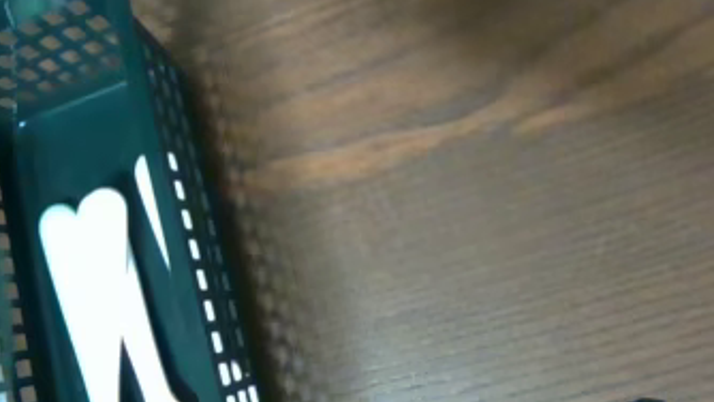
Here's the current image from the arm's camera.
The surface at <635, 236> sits 0.286 metres from the camera.
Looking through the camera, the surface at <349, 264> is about 0.305 metres away.
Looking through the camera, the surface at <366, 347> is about 0.300 metres away.
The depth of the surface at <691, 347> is 0.278 metres.
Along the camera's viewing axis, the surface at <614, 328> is 0.283 metres out.
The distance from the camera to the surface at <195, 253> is 0.267 metres.
